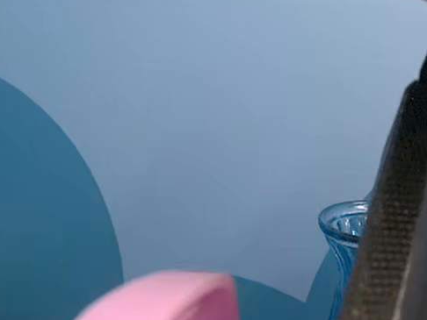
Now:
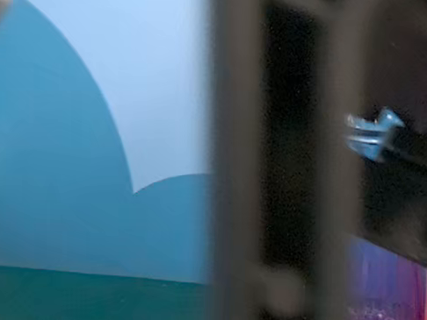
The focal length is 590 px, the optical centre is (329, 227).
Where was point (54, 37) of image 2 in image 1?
[57, 135]
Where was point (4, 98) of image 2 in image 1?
[2, 192]
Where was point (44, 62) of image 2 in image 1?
[44, 158]
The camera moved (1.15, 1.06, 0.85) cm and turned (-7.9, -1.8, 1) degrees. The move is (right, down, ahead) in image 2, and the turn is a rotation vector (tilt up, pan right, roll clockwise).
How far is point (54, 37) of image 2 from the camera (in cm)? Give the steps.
Match in image 1: (57, 135)
Lens distortion: small, but non-square pixels can throw off triangulation
Depth by eye ≈ 61.4 cm
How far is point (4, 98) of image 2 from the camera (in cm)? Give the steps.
Match in image 1: (2, 192)
Lens distortion: small, but non-square pixels can throw off triangulation
Depth by eye ≈ 64.8 cm
